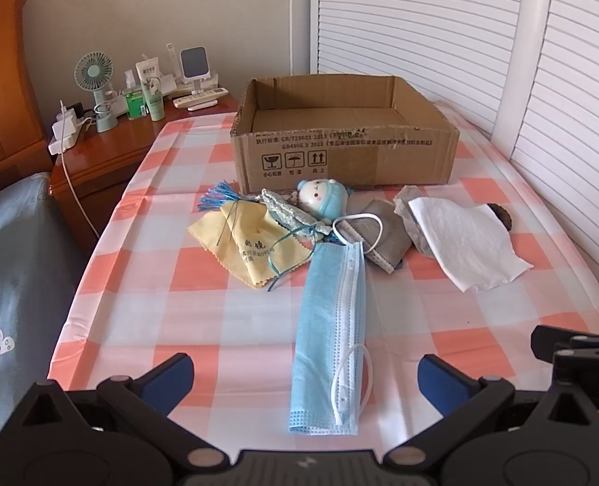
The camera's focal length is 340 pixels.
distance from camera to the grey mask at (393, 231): 31.9 cm
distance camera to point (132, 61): 83.7 cm
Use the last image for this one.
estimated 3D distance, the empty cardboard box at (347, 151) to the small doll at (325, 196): 7.0 cm
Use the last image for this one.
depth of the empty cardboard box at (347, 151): 36.0 cm
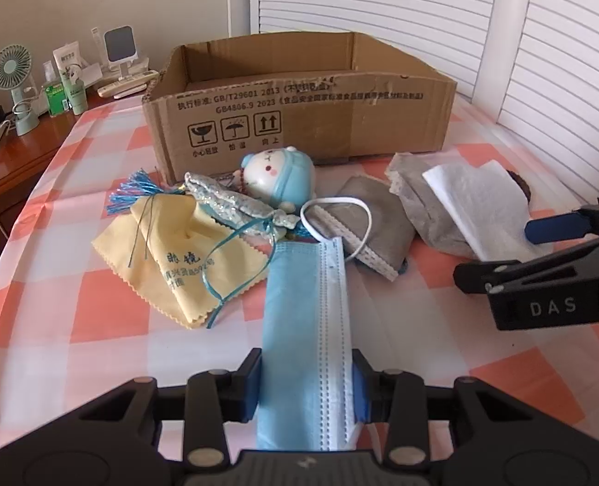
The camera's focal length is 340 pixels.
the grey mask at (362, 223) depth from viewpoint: 21.0 cm
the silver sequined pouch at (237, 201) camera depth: 19.6 cm
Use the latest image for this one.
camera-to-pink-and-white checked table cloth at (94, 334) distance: 17.2 cm
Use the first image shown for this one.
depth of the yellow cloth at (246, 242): 31.0 cm
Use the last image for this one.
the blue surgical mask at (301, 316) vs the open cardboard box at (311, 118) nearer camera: the blue surgical mask
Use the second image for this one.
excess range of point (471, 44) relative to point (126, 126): 6.8 cm
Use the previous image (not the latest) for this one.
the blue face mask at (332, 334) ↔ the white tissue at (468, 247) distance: 16.1 cm
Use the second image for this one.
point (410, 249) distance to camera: 21.9 cm
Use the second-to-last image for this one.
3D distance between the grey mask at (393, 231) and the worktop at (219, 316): 17.7 cm
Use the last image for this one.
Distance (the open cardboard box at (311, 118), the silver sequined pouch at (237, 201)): 10.2 cm
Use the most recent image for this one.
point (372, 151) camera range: 28.8 cm
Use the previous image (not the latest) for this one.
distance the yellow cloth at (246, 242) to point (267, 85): 34.4 cm
